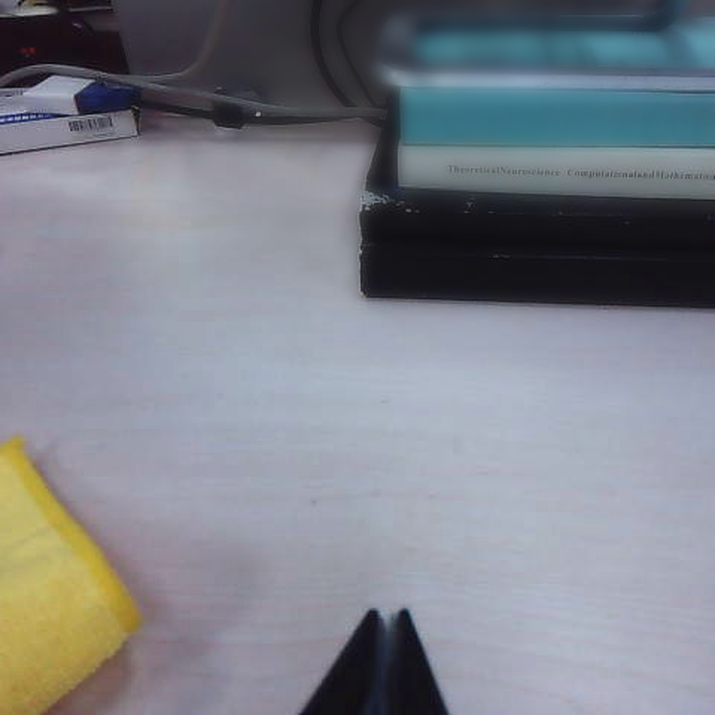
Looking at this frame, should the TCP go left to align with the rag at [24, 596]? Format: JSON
{"value": true}

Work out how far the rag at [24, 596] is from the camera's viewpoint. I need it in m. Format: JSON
{"value_m": 0.189}

